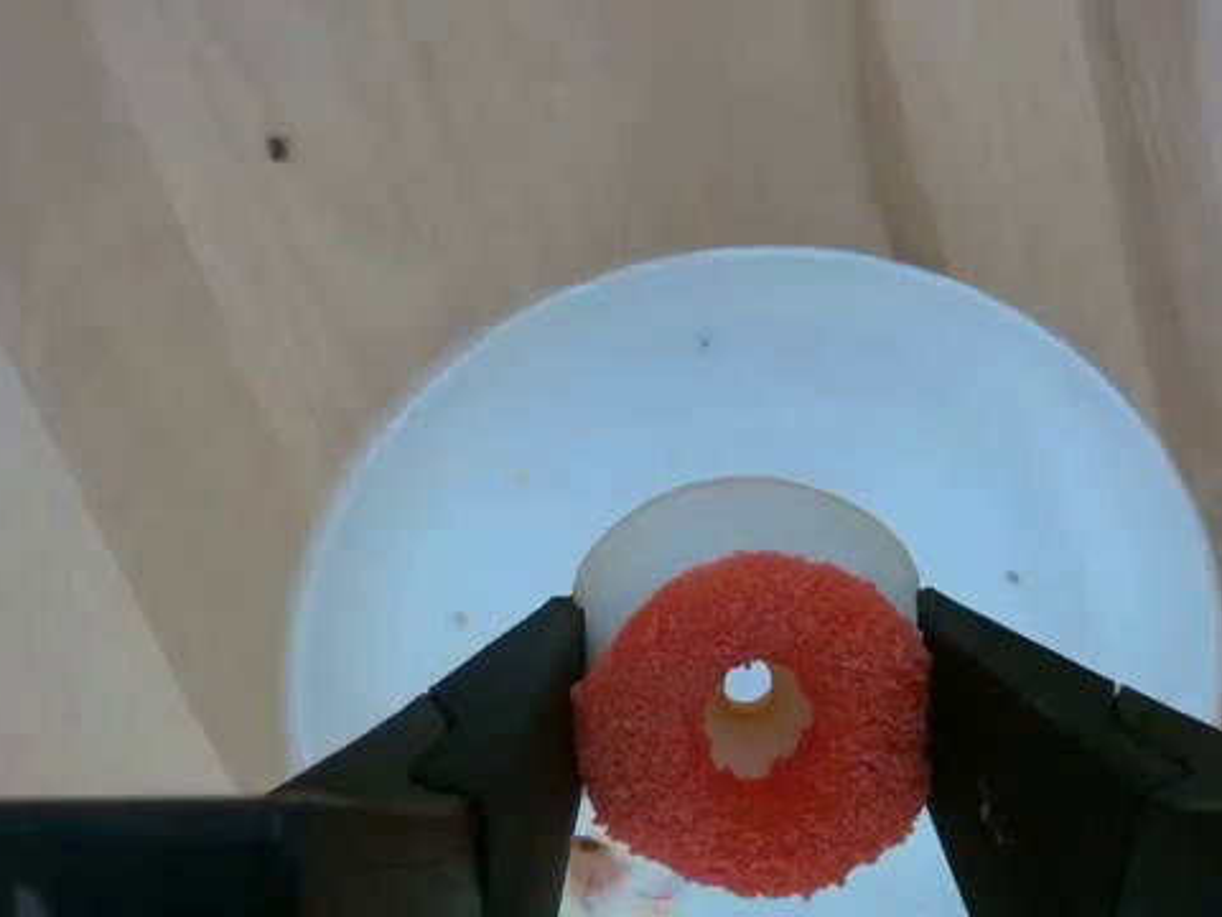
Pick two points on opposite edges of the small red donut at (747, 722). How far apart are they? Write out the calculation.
Actual size ≈ 3.6 cm
Opposite edges: (576, 724), (925, 724)
Size in the image = 925 − 576 = 349 px
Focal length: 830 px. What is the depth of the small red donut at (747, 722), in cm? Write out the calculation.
Distance = focal length × actual size / size in the image = 830 × 3.6 / 349 = 8.6 cm
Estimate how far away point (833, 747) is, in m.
0.085
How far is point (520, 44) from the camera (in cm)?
16.1
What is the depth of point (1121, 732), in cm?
6.6
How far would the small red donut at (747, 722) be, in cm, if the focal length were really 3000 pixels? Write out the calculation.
Distance = focal length × actual size / size in the image = 3000 × 3.6 / 349 = 30.9 cm
